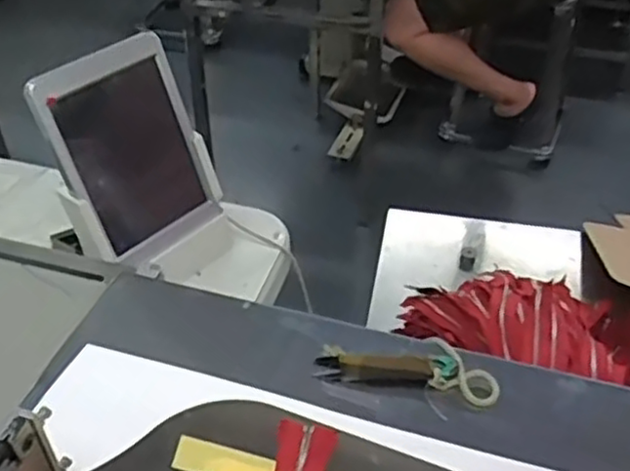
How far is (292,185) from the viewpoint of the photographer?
7.260 feet

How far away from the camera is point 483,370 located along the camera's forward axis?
1.730 ft

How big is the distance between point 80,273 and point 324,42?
2035 millimetres

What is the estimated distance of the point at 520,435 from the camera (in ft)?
1.605

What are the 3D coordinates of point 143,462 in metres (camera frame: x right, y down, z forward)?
(-0.115, 0.152, 0.471)

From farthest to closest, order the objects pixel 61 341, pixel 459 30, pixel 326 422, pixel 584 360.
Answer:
1. pixel 459 30
2. pixel 584 360
3. pixel 61 341
4. pixel 326 422

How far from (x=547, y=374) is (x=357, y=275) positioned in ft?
4.363

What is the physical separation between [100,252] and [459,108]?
1741 mm

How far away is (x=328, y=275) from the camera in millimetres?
1949

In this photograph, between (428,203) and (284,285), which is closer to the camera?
(284,285)

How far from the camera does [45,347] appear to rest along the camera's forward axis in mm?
571

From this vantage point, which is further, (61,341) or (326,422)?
(61,341)

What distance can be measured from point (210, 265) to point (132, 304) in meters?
0.221

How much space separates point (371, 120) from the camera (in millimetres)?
2183

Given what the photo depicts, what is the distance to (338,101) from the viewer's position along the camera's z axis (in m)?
2.414

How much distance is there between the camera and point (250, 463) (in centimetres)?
46.7

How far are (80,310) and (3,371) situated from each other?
7.6cm

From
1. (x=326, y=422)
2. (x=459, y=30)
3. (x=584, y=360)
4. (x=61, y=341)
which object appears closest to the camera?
(x=326, y=422)

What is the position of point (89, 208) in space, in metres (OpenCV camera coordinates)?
(-0.217, -0.026, 0.682)

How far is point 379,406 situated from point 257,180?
175.3 cm

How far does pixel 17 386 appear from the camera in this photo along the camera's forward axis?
54.7cm

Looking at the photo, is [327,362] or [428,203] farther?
[428,203]

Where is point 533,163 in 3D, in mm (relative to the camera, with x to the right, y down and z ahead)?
(705, -232, 2288)
